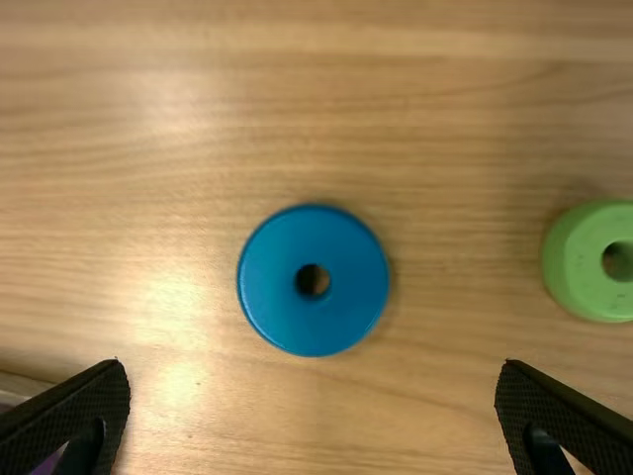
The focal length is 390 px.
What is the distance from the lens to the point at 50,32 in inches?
7.43

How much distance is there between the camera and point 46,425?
0.07m

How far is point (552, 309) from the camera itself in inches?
6.99

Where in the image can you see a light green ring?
(596, 261)

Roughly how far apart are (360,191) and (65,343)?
165 mm

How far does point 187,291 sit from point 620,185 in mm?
209

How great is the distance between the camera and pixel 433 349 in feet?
0.59

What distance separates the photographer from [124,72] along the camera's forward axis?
0.19 meters

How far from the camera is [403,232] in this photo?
0.593 feet

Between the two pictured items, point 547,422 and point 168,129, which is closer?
point 547,422

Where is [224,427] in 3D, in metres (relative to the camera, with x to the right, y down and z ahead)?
(-0.042, 0.093, 0.187)

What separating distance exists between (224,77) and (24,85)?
4.01 inches

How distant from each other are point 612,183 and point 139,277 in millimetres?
228

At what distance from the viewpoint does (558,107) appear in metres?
0.18

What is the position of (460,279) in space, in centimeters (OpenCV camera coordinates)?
(7.0, 1.9, 18.0)

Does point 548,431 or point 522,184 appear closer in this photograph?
point 548,431

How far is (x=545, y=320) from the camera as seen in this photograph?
178 mm

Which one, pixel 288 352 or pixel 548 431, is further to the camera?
pixel 288 352
